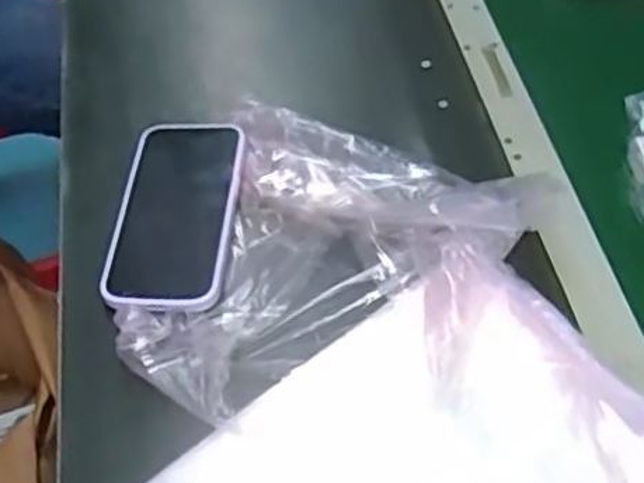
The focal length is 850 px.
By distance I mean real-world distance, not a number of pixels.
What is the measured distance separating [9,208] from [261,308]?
121.8 centimetres

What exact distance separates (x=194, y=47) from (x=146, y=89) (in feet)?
0.182

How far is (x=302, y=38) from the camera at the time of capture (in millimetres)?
732

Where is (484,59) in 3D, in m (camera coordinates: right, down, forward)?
(0.120, -0.134, 0.642)

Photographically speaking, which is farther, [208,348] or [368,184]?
[368,184]

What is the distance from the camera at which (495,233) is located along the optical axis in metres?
0.471

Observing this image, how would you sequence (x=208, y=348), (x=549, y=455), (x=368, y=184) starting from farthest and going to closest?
1. (x=368, y=184)
2. (x=208, y=348)
3. (x=549, y=455)

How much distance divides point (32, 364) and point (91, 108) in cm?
67.1

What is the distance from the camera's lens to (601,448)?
41.1cm

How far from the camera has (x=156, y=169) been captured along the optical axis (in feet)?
1.904

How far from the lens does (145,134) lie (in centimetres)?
59.7

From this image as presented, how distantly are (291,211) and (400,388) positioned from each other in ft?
0.549

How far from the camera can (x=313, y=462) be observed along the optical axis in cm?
42.6

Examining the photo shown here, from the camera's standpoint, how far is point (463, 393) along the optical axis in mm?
419

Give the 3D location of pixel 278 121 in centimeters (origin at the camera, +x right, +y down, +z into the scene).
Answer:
(-3.0, -8.2, 58.7)

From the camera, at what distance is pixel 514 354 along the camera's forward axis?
0.437m

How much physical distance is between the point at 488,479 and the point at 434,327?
0.076 m

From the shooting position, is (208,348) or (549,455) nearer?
(549,455)

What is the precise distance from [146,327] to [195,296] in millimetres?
36

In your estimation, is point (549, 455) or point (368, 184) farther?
point (368, 184)

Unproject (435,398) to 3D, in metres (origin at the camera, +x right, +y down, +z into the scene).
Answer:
(0.055, 0.077, 0.418)

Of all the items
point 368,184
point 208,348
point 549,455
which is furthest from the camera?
point 368,184

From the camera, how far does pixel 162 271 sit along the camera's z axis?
0.527 meters
